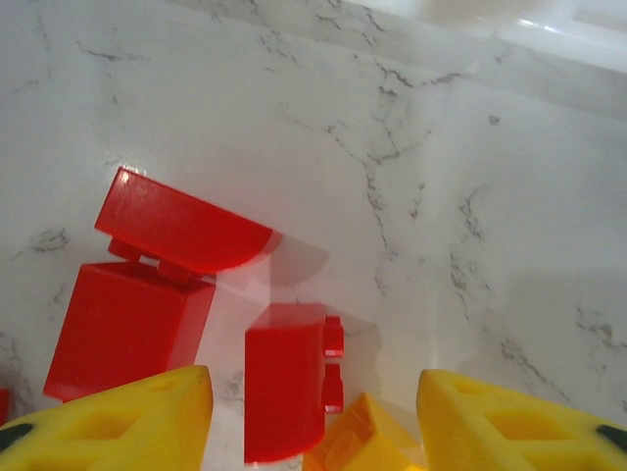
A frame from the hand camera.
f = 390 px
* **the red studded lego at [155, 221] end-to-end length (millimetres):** 43
